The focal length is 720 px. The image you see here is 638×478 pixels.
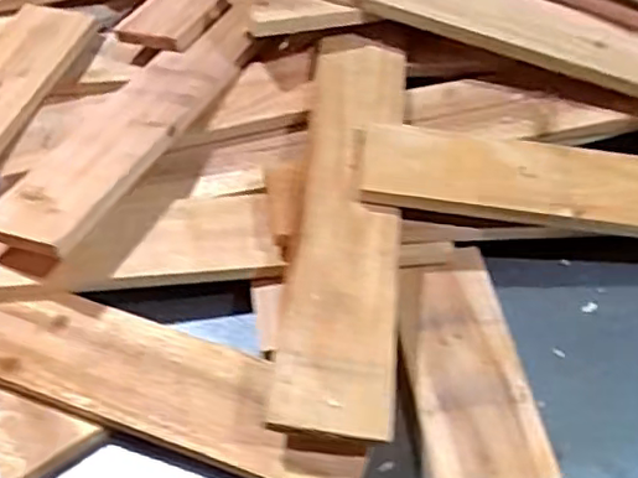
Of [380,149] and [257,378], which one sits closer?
[257,378]

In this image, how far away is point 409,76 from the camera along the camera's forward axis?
680 mm

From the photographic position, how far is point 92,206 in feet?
1.782

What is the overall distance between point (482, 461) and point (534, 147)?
26.5 cm

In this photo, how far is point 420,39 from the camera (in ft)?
2.156

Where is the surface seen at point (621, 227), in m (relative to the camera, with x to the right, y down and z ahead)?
(0.235, -0.009, 0.549)

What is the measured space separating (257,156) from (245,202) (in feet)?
0.170

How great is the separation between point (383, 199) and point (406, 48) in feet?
0.616

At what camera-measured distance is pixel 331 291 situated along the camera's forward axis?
50.3 cm

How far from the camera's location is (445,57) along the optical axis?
0.662 m

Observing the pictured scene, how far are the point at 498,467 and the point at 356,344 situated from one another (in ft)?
0.399

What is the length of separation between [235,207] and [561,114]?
0.302 metres

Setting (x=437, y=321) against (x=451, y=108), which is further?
(x=451, y=108)

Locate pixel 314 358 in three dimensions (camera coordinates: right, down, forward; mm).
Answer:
(-3, 78, 471)

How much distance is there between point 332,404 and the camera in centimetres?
45.1

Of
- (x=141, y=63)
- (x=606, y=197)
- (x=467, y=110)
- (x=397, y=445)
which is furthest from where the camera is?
(x=141, y=63)

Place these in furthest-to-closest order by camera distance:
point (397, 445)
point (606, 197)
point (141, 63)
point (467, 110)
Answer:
1. point (141, 63)
2. point (467, 110)
3. point (606, 197)
4. point (397, 445)

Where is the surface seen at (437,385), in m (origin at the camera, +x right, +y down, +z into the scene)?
(0.084, 0.104, 0.503)

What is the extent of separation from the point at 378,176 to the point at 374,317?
0.124 meters

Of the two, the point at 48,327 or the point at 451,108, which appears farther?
the point at 451,108

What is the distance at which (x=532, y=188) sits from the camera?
555 millimetres

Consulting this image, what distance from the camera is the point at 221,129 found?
65.7cm

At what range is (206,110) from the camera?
66.1 centimetres
